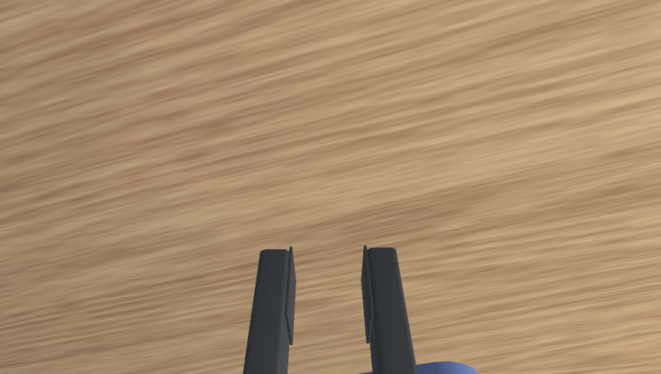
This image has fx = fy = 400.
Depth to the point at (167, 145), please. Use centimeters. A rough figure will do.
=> 13 cm.
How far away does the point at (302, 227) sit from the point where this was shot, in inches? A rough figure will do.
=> 6 in.
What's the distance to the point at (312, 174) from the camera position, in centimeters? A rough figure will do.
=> 14 cm.
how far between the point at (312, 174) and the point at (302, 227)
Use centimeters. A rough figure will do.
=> 2 cm.
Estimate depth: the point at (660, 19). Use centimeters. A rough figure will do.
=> 11 cm.
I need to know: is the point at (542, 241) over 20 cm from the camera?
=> No.
